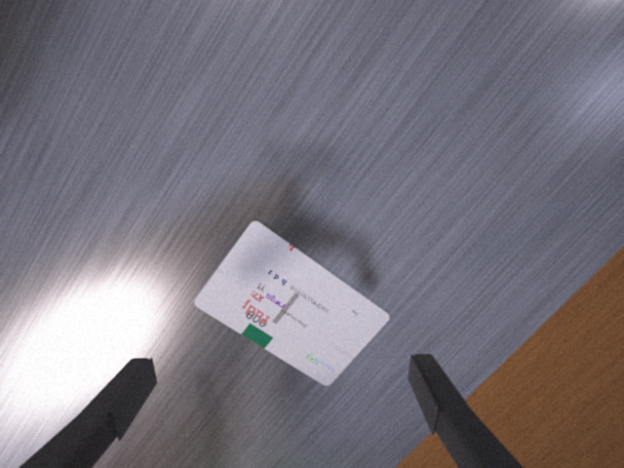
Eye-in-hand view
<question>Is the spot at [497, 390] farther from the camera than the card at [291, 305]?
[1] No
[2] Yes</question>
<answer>2</answer>
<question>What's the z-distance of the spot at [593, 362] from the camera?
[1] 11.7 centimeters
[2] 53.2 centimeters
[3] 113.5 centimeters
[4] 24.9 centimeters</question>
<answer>3</answer>
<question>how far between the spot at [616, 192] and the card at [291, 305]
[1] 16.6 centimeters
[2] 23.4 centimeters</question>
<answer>1</answer>
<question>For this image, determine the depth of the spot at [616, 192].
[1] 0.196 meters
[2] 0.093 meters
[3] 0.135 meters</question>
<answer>3</answer>
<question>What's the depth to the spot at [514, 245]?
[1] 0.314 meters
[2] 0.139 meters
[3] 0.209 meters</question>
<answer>2</answer>
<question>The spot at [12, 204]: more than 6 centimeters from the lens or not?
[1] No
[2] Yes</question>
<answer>2</answer>
